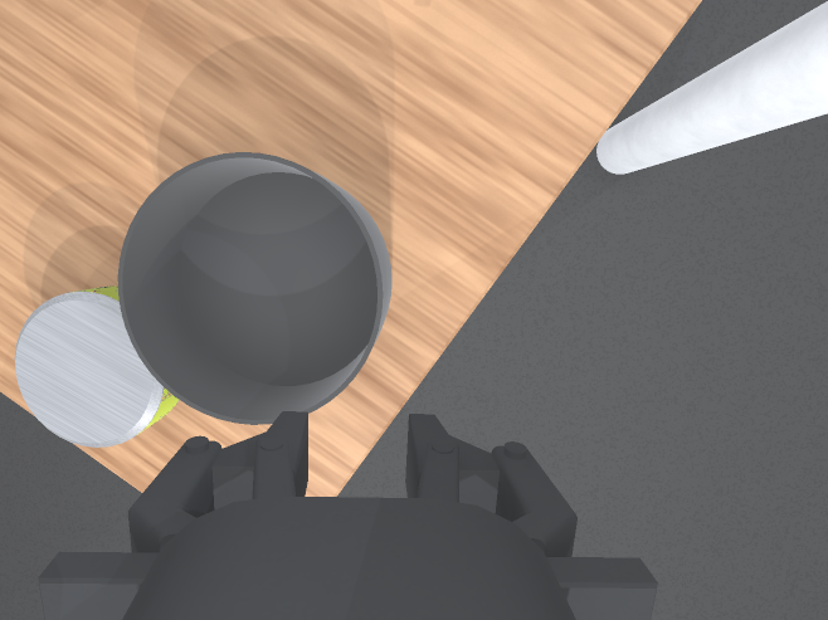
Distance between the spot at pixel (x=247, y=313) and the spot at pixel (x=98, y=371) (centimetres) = 8.0
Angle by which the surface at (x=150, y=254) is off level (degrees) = 89
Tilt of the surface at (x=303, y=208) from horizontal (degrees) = 0
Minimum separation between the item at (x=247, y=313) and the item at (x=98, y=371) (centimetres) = 0.6
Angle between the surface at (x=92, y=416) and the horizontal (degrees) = 0
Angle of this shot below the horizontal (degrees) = 81
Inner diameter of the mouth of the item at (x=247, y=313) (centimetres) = 11.7
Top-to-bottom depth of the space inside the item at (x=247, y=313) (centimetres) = 4.8
